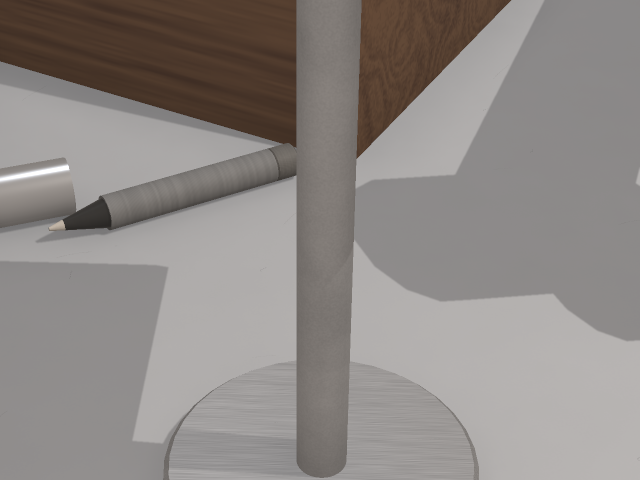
Work out how far the point at column 208, row 305 is from the marker at pixel column 184, row 190. Report lengths in cm. Digits only.
7.2
What's the straight distance from the point at column 290, row 366 over to the point at column 277, row 373 in cm? Digits only.
0.6
What's the distance to the marker at pixel column 184, row 190 from the camera position in cm? Digits only.
58.5
Tell me how far into the scene the point at column 208, row 305 sits, measured from the camera. Report lengths in cm. Digits only.
53.6
depth of the point at column 603, row 83
Report lengths in cm. Digits only.
70.0
